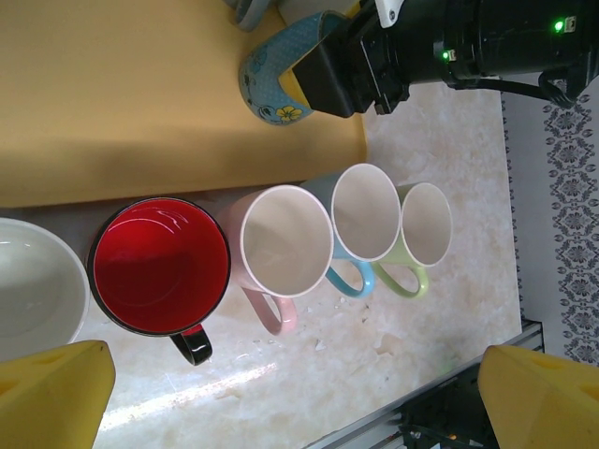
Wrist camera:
point-to-point distance the red mug near x=159, y=267–the point at x=226, y=84: 18 centimeters
greater camera distance (the point at x=218, y=194, the point at x=438, y=174): the point at x=438, y=174
lens-to-point at x=550, y=246 distance: 68 centimeters
distant one of the red mug near x=159, y=267, the point at x=226, y=84: the point at x=226, y=84
estimated depth of the point at x=153, y=355: 31 centimeters
proximity winner the point at x=539, y=362 vs the point at x=558, y=173: the point at x=539, y=362
